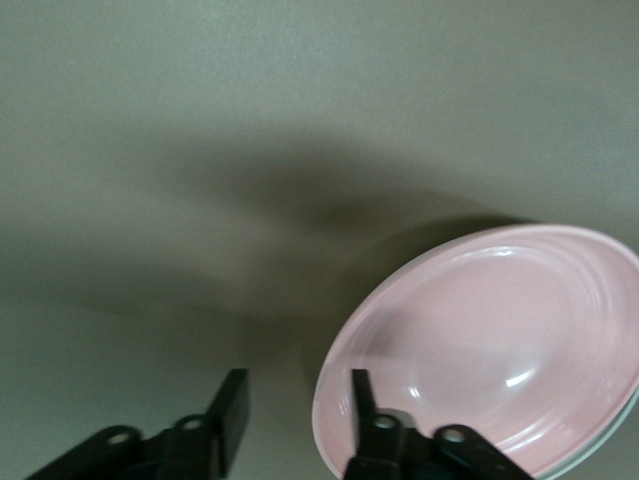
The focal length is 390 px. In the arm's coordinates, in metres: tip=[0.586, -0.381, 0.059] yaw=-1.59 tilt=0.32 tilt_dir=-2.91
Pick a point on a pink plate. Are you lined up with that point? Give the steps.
Pink plate: pixel (502, 334)
Where the gripper would land: (295, 310)
Error right in the image ≈ 0.122 m
Error up in the image ≈ -0.020 m
Image right, in the arm's axes = (cos(yaw), sin(yaw)) = (cos(-1.59), sin(-1.59)) = (-0.019, -1.000)
Image up, in the arm's axes = (-sin(yaw), cos(yaw)) = (1.000, -0.019)
Move = error right × image right + error up × image up = 0.122 × (-0.019, -1.000) + (-0.020) × (1.000, -0.019) = (-0.022, -0.122) m
Target = tip + move = (0.586, -0.381) + (-0.022, -0.122) = (0.564, -0.503) m
Length of the move = √((-0.022)² + (-0.122)²) = 0.124 m
Lined up (within 0.02 m)? 0.124 ≥ 0.02, so no
